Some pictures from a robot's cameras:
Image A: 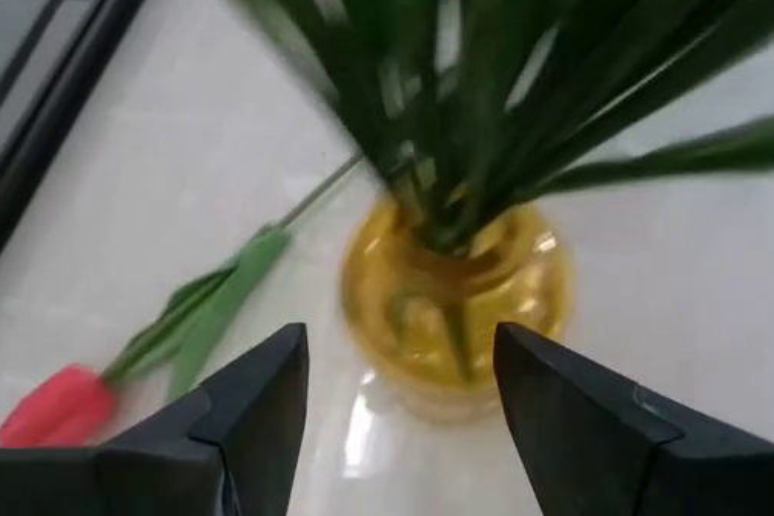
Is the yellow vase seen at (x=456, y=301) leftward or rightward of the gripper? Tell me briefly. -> Right, as far as I can tell.
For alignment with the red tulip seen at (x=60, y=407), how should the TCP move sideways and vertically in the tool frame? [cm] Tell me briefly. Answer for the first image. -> 13.9 centimeters left and 7.8 centimeters down in the tool frame.
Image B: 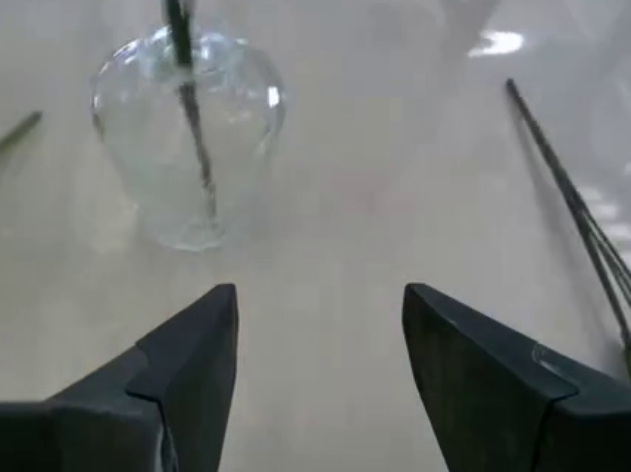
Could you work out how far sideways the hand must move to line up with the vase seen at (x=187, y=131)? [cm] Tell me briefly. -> Should be 4.1 centimeters left.
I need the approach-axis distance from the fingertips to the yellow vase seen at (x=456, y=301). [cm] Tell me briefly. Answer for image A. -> Around 1.1 centimeters forward.
